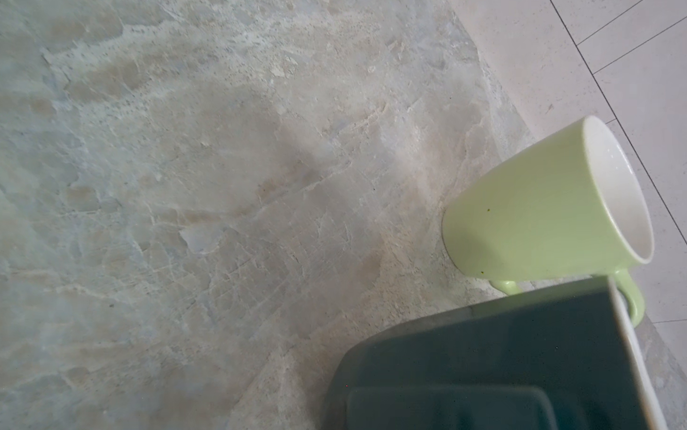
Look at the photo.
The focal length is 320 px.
Who is nearer to the camera, pixel (124, 288) or pixel (437, 87)?
pixel (124, 288)
Find out if pixel (45, 259) is farther than 20 cm from the camera
Nope
Find the distance between pixel (274, 348) and the camera. I need it in centimetres.
14.7
